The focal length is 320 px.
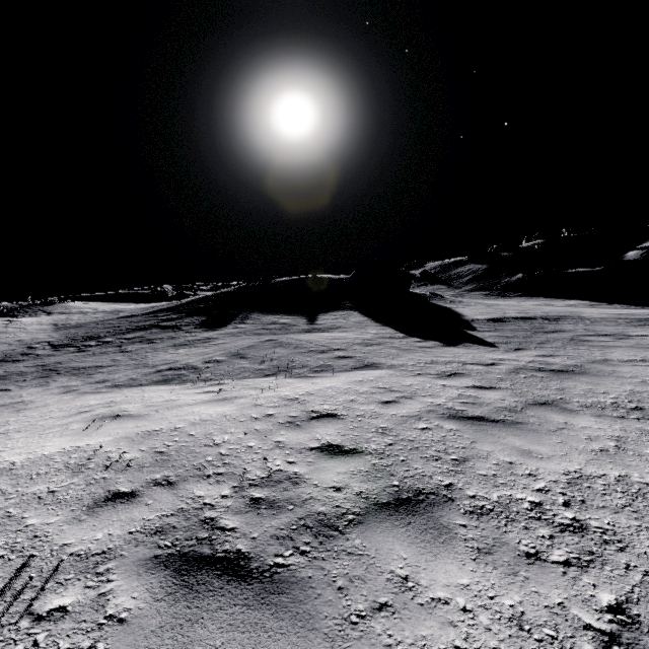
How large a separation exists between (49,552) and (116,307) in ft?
172

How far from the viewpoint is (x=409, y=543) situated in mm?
2623

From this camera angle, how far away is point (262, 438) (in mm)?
4320

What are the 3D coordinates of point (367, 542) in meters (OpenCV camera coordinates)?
(0.35, 1.76, 2.63)

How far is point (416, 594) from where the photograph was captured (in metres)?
2.18

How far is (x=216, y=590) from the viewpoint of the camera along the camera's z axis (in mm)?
2191

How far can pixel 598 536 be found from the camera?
2.67 m

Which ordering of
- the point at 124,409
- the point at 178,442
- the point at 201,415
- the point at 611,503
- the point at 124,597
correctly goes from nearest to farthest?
the point at 124,597 → the point at 611,503 → the point at 178,442 → the point at 201,415 → the point at 124,409

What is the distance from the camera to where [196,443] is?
416 centimetres

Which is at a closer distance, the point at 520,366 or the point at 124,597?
the point at 124,597

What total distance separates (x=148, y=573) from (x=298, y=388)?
14.6 feet

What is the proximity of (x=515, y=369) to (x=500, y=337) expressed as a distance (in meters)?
5.15

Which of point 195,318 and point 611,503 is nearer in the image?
point 611,503

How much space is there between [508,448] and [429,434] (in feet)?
3.18

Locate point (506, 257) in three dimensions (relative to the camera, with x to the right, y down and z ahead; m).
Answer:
(40.49, -15.00, 72.19)

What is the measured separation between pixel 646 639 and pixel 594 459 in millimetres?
2433

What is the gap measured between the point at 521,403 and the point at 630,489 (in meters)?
2.57

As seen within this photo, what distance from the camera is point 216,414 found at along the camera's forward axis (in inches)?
202

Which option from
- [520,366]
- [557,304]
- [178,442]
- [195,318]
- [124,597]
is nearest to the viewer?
[124,597]

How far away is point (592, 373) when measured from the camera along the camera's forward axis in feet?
24.5

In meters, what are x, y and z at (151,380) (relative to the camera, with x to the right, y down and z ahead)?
(-5.03, 1.64, 9.45)

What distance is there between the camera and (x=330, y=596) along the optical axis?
2164 mm

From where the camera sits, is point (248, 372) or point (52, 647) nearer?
point (52, 647)
